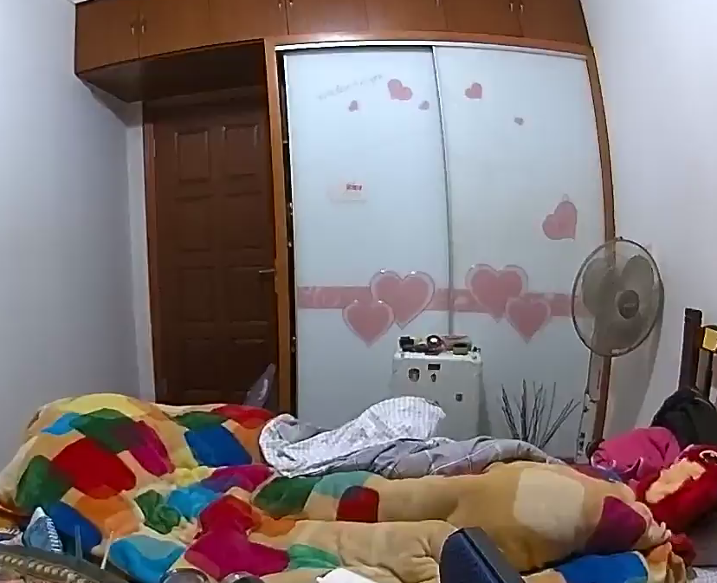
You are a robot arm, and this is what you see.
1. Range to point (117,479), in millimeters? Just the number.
918
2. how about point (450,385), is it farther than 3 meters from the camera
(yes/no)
No.
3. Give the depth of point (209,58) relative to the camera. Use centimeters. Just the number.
250.4
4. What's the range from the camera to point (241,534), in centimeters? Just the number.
83.2
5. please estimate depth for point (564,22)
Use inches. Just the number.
90.5
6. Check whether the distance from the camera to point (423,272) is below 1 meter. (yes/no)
No.
